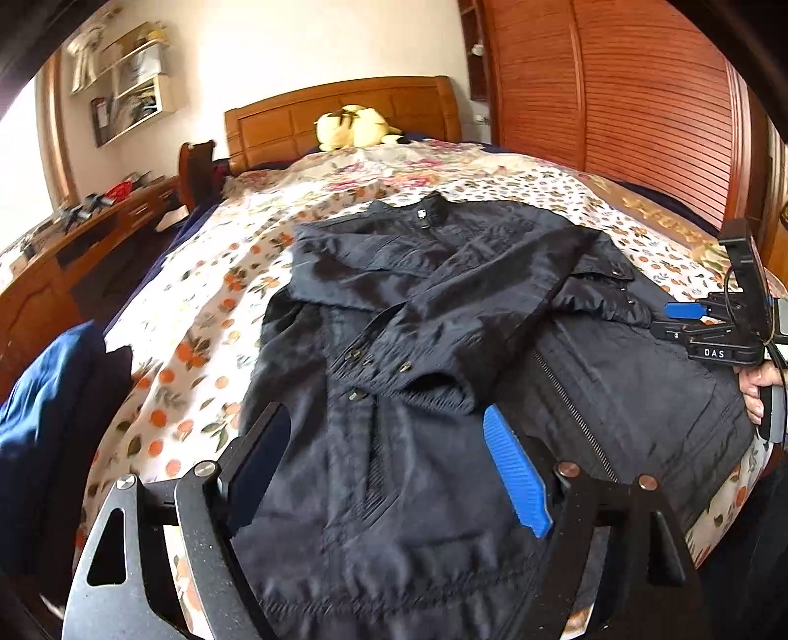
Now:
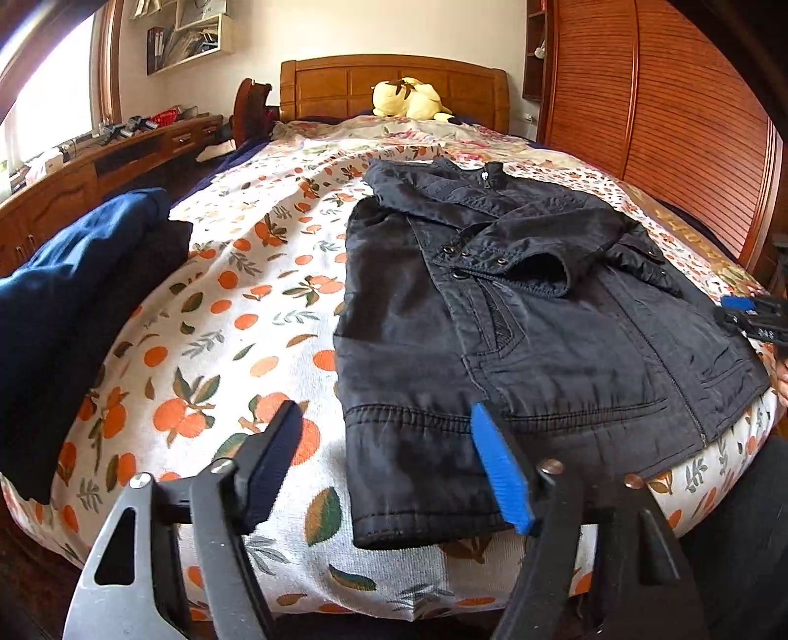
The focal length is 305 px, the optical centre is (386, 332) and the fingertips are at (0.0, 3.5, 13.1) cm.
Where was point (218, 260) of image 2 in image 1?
[149, 397]
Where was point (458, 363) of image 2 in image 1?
[320, 536]
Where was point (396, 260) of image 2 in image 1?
[294, 382]
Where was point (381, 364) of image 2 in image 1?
[244, 548]
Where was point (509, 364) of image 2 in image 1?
[369, 537]
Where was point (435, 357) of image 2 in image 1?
[298, 531]
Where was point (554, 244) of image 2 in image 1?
[466, 335]
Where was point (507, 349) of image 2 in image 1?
[372, 517]
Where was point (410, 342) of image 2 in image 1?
[284, 508]
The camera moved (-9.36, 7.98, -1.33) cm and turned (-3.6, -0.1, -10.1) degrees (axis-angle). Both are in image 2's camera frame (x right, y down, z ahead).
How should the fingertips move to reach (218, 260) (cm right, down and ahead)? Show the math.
Match in image 1: (149, 397)
Lens distortion: too large to triangulate
Depth ≈ 25.7 cm
Right of the camera ≈ -16.3 cm
Down from the camera ≈ -6.9 cm
From the fingertips = (right, down, depth) - fingertips = (-16.3, -6.9, 25.7) - (0.0, 3.5, 13.1) = (-16.3, -10.4, 12.6) cm
Between the fingers? no
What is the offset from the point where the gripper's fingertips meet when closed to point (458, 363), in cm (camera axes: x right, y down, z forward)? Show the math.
Match in image 1: (320, 536)
Lens distortion: too large to triangulate
Depth ≈ 15.6 cm
Right of the camera ≈ 3.8 cm
Down from the camera ≈ 1.7 cm
From the fingertips = (right, down, depth) - fingertips = (3.8, 1.7, 15.6) - (0.0, 3.5, 13.1) = (3.8, -1.8, 2.5) cm
Between the fingers? no
